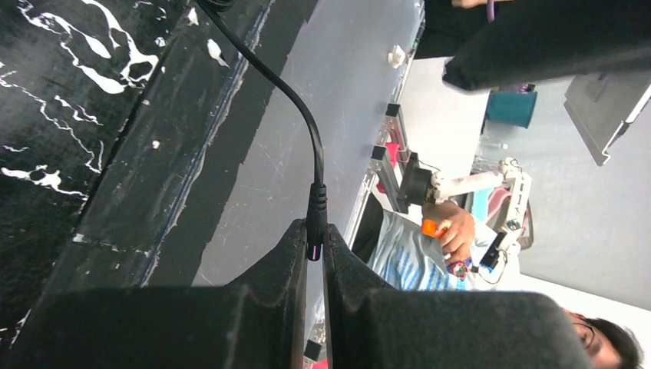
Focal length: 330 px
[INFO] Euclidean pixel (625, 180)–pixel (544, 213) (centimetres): 52
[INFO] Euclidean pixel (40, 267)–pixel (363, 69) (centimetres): 51
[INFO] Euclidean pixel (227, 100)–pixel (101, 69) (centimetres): 11
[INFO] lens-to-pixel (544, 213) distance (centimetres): 226
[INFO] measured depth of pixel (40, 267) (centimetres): 19
